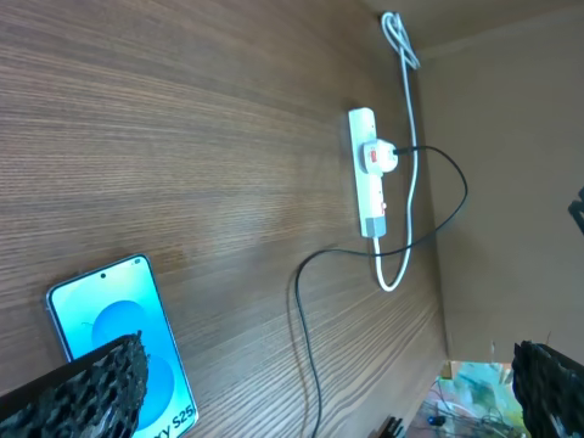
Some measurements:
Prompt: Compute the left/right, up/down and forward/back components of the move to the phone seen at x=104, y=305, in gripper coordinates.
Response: It's 155 mm left, 93 mm down and 137 mm forward in the gripper's frame.

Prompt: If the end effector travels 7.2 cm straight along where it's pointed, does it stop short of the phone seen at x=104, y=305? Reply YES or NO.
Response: YES

